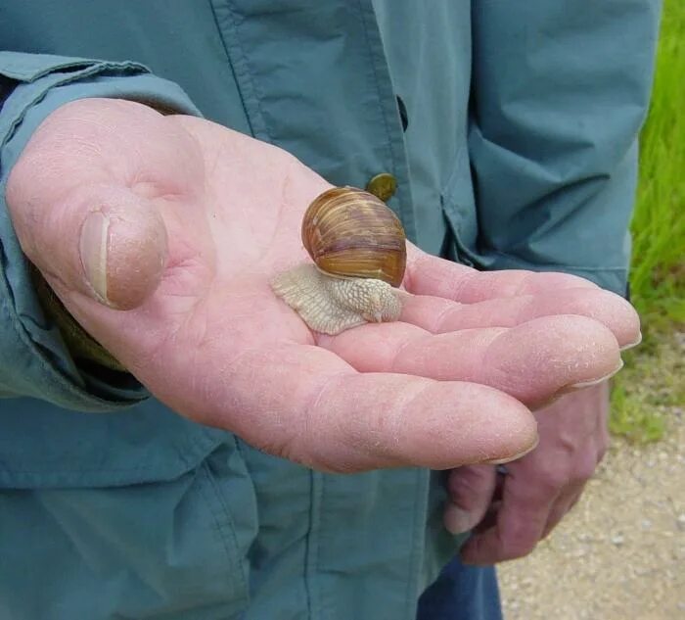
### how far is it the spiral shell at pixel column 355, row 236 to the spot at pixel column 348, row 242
~0.6 centimeters

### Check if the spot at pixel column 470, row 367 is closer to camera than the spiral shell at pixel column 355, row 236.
yes

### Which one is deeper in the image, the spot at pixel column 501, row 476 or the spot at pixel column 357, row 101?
the spot at pixel column 501, row 476

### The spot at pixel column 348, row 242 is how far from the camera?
~48.0 centimeters

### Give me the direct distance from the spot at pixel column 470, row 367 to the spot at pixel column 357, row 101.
~13.6 centimeters

